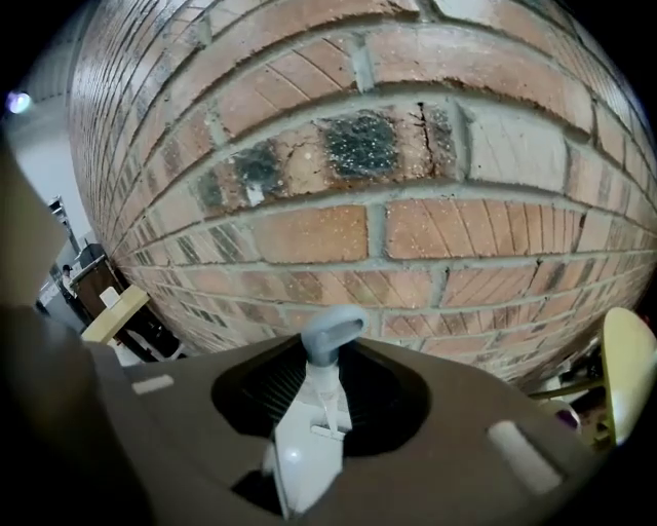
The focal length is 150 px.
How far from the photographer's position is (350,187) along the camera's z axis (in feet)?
0.334

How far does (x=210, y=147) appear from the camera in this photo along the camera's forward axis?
0.103 metres

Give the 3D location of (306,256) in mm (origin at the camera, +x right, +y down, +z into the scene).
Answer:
(-20, -4, 144)

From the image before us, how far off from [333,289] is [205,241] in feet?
0.571

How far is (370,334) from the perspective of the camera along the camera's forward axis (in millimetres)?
190

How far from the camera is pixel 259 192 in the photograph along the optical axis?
0.119 meters

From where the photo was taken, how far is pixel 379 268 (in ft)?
0.434

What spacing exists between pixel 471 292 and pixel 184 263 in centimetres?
41.3

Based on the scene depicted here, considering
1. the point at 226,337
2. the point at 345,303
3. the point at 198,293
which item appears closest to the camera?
the point at 345,303

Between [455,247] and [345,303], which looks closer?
[455,247]

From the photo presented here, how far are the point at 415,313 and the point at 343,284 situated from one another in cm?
8.7

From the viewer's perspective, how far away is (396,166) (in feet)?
0.285

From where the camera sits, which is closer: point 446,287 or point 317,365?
point 317,365

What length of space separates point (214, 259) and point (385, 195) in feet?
0.719

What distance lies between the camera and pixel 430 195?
9.0cm

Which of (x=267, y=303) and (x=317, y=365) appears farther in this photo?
(x=267, y=303)

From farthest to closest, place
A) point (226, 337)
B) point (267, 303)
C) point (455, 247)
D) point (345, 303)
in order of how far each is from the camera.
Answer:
point (226, 337) → point (267, 303) → point (345, 303) → point (455, 247)

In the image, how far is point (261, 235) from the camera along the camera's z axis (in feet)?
0.472

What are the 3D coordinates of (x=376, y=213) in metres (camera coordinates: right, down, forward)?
(0.035, -0.035, 0.107)

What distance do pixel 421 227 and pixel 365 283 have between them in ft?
0.229

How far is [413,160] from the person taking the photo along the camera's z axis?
0.269 ft

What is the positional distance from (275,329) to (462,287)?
26.8cm

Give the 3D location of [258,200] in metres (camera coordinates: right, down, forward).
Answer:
(-0.061, -0.052, 0.123)
